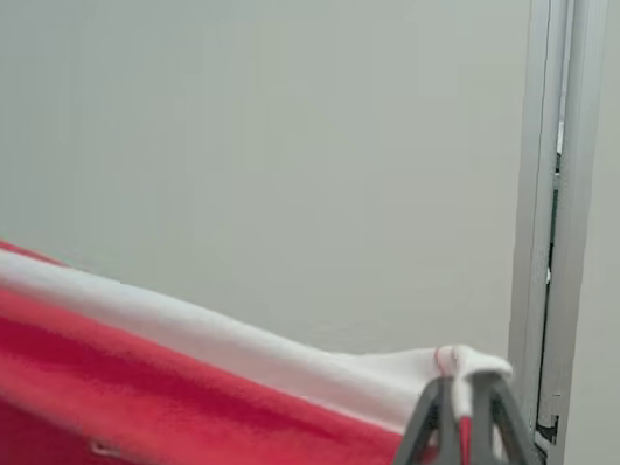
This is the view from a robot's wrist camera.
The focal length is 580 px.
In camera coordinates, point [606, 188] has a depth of 53.9 cm.
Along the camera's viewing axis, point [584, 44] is 54.9 cm out.
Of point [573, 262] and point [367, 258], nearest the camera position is point [573, 262].
